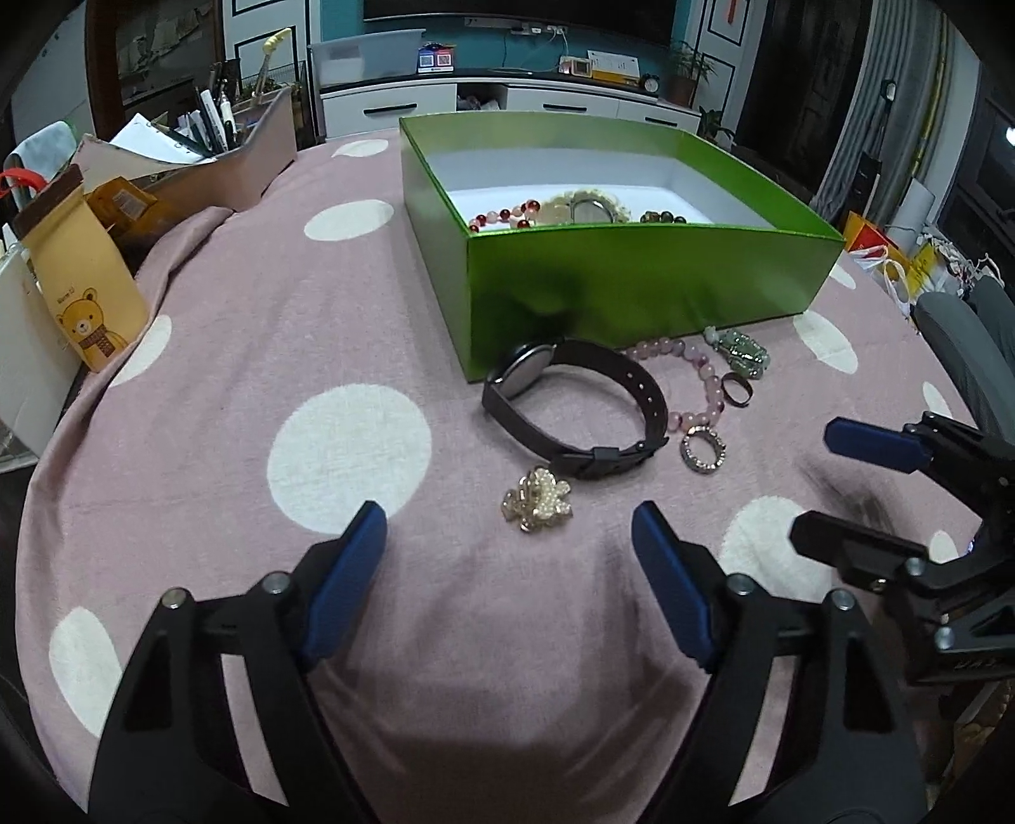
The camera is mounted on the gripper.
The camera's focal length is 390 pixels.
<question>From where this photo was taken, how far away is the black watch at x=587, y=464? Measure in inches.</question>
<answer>5.6 inches.</answer>
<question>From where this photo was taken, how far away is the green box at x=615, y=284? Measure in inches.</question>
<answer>6.0 inches.</answer>
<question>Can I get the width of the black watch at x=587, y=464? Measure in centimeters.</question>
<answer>6.5 centimeters.</answer>
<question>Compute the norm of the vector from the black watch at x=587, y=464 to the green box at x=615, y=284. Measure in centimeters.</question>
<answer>7.4 centimeters.</answer>
